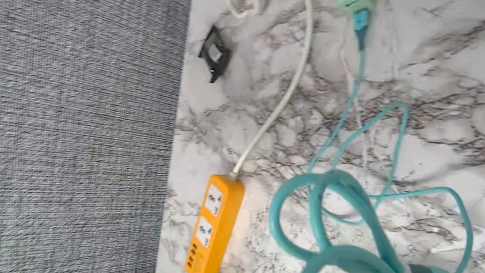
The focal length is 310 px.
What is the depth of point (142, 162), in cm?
65.8
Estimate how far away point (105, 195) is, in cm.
62.0
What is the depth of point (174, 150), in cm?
61.2
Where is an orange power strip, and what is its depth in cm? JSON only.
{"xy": [224, 195], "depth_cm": 44.7}
